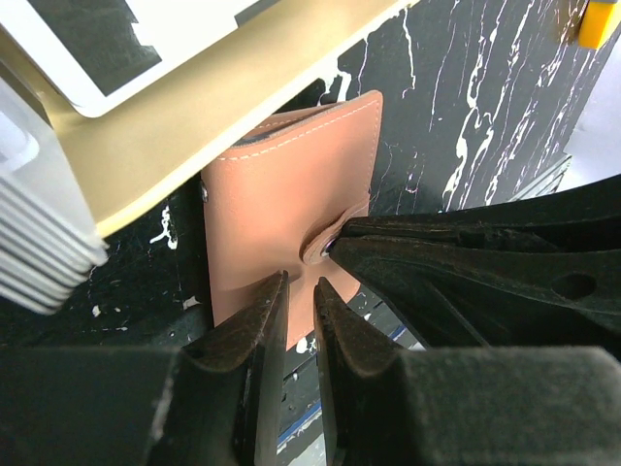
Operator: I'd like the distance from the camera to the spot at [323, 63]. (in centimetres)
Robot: The camera is 7 centimetres from the spot at [323, 63].
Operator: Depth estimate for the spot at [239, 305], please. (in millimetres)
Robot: About 139 millimetres.
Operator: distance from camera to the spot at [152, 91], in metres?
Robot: I'd say 0.08 metres.
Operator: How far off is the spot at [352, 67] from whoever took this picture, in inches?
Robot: 6 inches.
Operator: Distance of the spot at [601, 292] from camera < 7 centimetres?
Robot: No.
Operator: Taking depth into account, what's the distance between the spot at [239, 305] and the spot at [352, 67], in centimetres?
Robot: About 10 centimetres.
